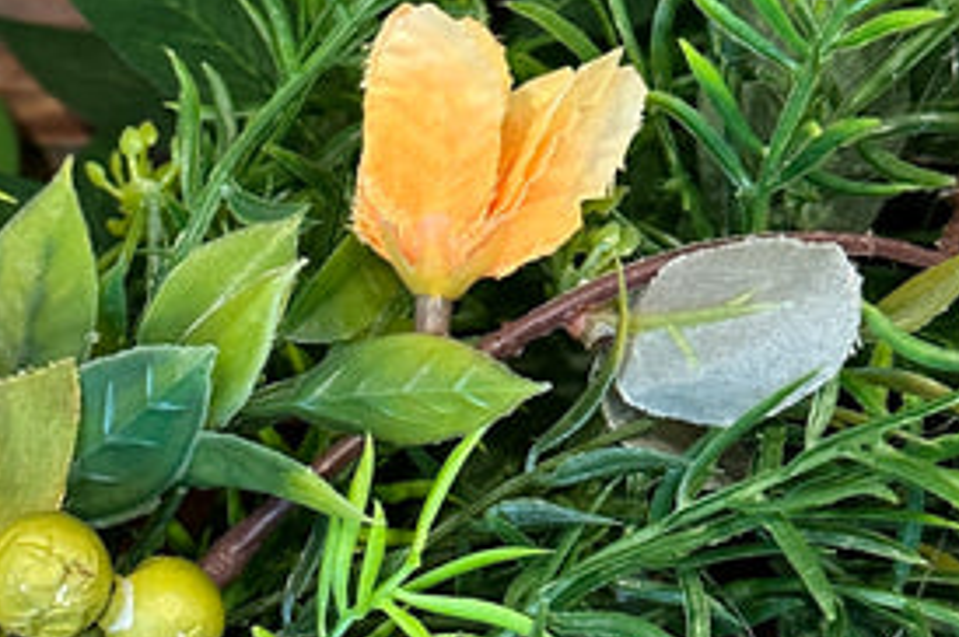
- What's the real length of the pale orange petal @ (432, 145), longest dimension?
- 1.1 in.
- I'd like the distance from the camera to the pale orange petal @ (432, 145).
- 14.4 in.
